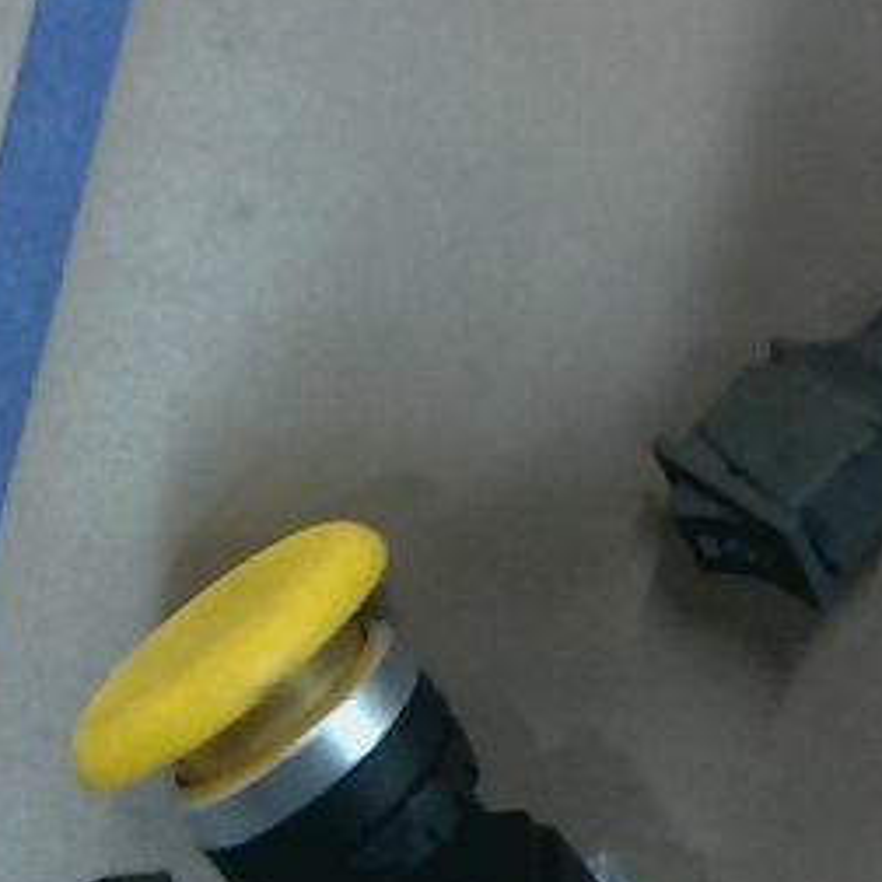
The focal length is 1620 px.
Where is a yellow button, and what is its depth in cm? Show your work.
Location: (264, 614)
Edge pixels: (80, 771), (371, 529)
Apparent span = √((371 - 80)² + (771 - 529)²) = 378 px
Actual span ≈ 3.8 cm
Distance = focal length × actual span / apparent span = 1620 × 3.8 / 378 = 16.3 cm
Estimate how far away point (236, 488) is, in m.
0.188
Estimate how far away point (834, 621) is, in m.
0.193
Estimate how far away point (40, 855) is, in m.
0.194
